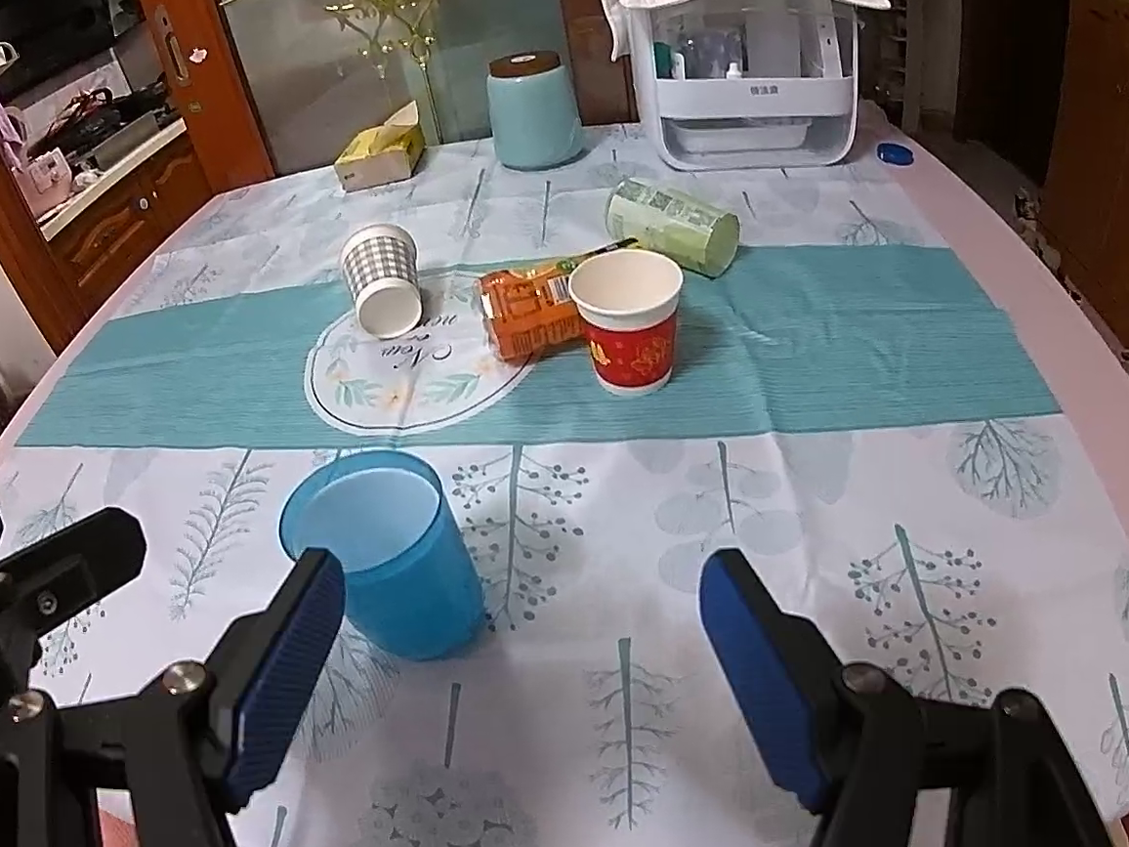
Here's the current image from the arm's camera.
Query: Switching sharp focus from the red paper cup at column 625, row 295 to the teal jar, should the focus distance move farther or nearer?
Result: farther
Query: Taking the top-left corner as the origin, which would have the minimum y pixel coordinate, the teal jar or the red paper cup?
Result: the teal jar
Query: Sliding a ruler held flat across the picture from its bottom edge upward, which of the red paper cup or the teal jar does the ruler reach first?
Result: the red paper cup
Query: A rope from the camera is just long enough to reach the teal jar. Would it reach the red paper cup too?
Result: yes
